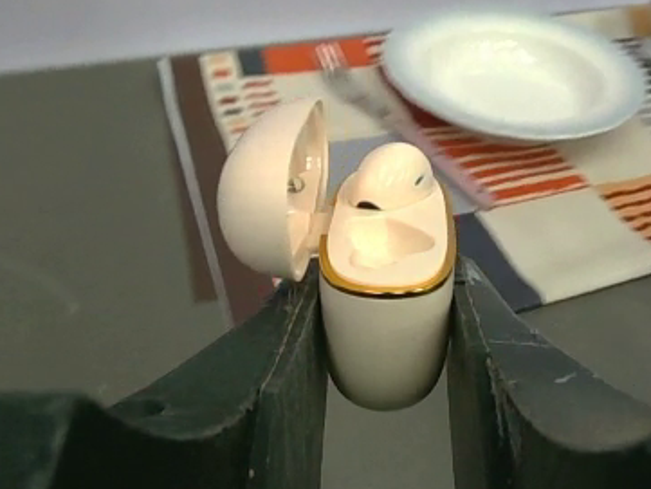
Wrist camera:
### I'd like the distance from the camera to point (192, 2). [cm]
61.9 cm.

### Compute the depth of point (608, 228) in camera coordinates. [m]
0.454 m.

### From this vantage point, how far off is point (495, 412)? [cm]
7.8 cm.

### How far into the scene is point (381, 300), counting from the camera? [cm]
10.9 cm.

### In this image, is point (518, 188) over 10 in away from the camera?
Yep.

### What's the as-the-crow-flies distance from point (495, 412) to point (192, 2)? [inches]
23.8 in.

